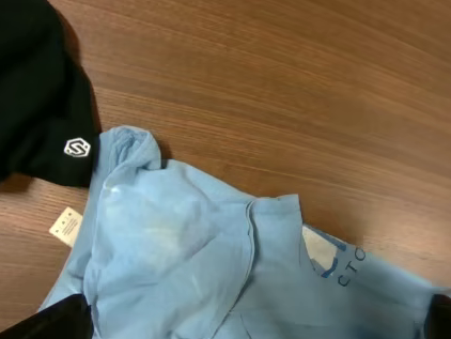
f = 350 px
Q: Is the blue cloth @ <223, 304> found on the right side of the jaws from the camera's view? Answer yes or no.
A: No.
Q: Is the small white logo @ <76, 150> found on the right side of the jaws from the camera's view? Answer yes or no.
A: No.
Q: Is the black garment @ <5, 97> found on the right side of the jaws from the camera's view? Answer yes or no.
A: No.
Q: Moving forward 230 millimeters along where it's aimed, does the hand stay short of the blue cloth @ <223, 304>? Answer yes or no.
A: No.
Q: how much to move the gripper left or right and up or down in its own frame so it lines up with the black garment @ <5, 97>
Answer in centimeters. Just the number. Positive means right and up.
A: [-18.9, 2.1]
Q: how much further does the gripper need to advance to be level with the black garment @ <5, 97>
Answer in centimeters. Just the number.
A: 18.7
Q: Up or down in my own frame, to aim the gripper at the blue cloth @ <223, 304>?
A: down
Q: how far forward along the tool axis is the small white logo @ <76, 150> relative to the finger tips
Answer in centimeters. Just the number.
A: 19.5
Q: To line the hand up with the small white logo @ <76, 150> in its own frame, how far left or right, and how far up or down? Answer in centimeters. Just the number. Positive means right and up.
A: [-15.0, -2.3]
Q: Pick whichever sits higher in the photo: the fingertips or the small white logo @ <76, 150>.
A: The small white logo @ <76, 150>.
